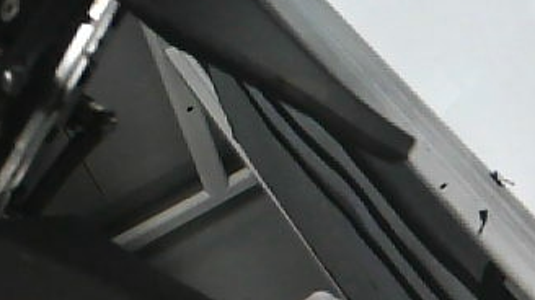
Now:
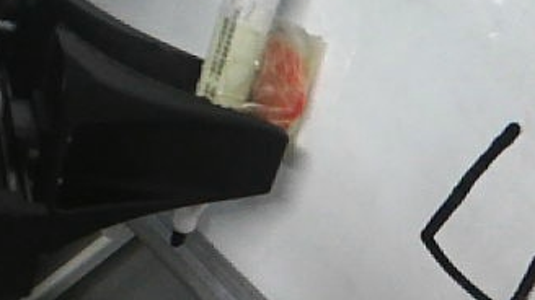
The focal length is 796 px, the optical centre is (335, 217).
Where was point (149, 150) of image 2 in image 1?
moved
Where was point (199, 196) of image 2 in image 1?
moved
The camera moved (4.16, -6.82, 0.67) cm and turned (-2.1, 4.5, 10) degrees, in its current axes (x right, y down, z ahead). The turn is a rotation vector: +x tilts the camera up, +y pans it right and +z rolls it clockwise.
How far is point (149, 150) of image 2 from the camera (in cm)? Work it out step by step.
Same point in image 1: it moved, so can't triangulate
Depth: about 20.0 cm
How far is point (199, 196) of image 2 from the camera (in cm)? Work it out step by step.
Same point in image 1: it moved, so can't triangulate
Depth: about 21.4 cm
